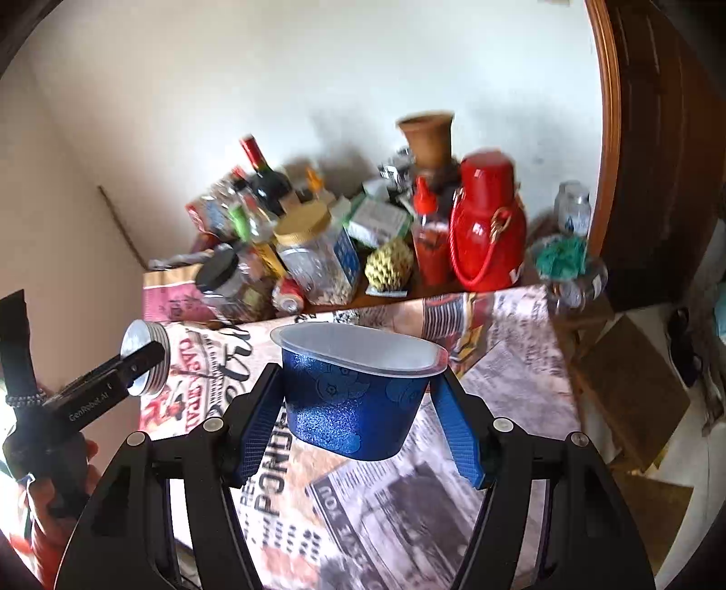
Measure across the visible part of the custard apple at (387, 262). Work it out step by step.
Real size ≈ 7.1 cm
Endpoints: (378, 248), (403, 286)
Apparent size = √((403 − 378)² + (286 − 248)²) = 45 px
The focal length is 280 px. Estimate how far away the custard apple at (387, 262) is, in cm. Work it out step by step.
Distance = focal length × real size / apparent size = 280 × 7.1 / 45 = 44.2 cm
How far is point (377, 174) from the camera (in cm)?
61.1
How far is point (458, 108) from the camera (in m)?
0.463
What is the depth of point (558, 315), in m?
0.572
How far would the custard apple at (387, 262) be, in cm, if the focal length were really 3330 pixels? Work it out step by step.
Distance = focal length × real size / apparent size = 3330 × 7.1 / 45 = 525.4 cm
